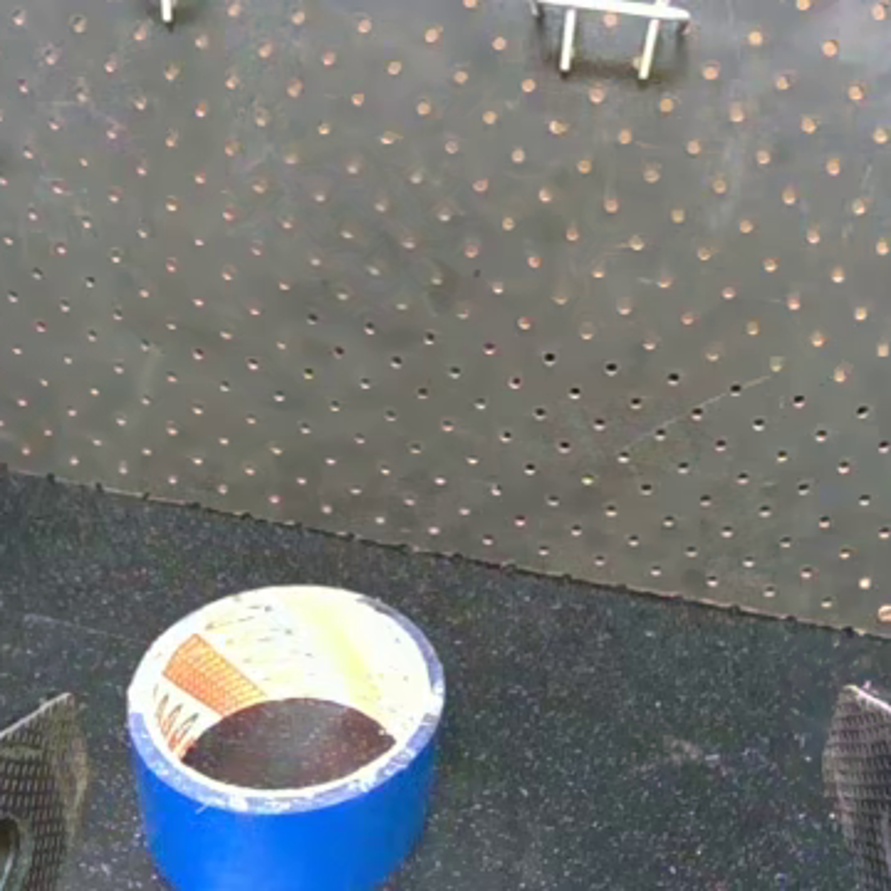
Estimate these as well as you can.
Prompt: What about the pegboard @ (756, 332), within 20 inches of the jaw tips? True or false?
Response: True

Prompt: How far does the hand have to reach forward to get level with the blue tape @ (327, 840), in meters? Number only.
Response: 0.063

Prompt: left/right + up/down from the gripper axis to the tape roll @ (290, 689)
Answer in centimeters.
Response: 6.2 to the left and 13.4 down

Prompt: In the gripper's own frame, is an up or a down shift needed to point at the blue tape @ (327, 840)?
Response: down

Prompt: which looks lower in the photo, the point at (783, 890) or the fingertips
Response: The point at (783, 890)

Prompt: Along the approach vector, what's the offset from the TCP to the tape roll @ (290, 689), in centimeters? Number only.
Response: 13.7

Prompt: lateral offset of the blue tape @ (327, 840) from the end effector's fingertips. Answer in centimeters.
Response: 3.5 to the left

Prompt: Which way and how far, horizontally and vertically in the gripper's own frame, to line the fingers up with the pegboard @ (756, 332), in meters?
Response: 0.113 to the right and 0.036 down

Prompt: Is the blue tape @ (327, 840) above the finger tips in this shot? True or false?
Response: False

